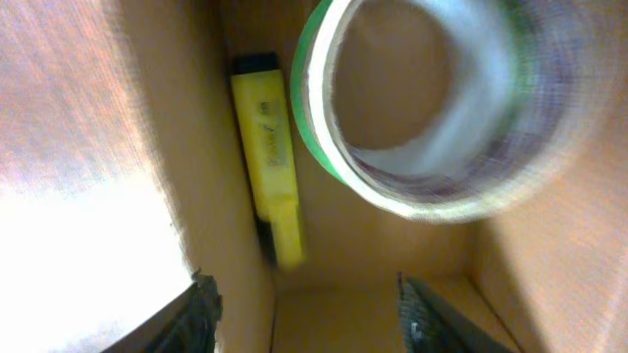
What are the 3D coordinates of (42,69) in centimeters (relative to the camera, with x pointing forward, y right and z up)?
(16.3, -13.8, 5.5)

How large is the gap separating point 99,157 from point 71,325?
13.7 cm

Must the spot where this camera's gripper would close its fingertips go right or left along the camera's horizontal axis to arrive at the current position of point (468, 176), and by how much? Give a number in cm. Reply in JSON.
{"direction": "right", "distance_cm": 6.1}

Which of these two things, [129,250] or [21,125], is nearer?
[21,125]

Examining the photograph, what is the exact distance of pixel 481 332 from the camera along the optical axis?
62mm

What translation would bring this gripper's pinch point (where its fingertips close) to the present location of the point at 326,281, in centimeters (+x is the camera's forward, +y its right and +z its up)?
(11.7, 1.0, -3.6)

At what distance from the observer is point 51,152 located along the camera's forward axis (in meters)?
0.179

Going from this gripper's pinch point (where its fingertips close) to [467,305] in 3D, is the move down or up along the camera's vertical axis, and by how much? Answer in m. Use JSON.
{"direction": "down", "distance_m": 0.045}

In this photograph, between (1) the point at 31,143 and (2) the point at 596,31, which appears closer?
(2) the point at 596,31

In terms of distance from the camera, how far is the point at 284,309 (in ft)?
0.669

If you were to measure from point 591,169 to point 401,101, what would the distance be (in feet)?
0.275

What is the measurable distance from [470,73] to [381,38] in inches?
1.78

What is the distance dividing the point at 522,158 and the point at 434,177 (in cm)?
3.5

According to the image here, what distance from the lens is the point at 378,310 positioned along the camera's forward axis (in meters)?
0.199

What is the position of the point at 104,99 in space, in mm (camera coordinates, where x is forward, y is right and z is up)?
(168, -110, 40)

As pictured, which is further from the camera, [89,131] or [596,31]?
[89,131]

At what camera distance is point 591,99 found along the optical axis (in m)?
0.100

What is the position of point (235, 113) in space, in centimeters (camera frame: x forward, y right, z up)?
(16.2, -3.9, 3.2)

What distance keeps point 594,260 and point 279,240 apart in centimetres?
14.1

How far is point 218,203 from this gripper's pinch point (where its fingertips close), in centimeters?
5.8

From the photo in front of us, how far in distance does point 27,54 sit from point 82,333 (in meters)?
0.192

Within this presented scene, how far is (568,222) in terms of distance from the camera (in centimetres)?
13.0

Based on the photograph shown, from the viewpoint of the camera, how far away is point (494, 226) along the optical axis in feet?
0.604

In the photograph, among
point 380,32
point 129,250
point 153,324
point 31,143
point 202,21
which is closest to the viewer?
point 153,324

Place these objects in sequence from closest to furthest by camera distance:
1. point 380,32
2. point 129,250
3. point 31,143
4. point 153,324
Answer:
point 153,324
point 380,32
point 31,143
point 129,250

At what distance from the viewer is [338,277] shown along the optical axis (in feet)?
0.691

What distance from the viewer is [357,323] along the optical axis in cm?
19.3
